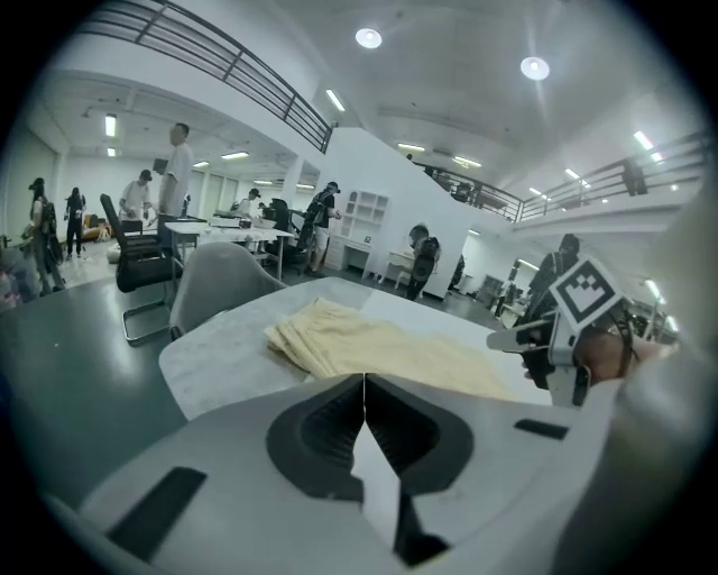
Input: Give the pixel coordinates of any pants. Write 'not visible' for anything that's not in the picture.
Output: (370, 348)
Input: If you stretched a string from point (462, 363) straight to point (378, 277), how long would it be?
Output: About 3.87 m.
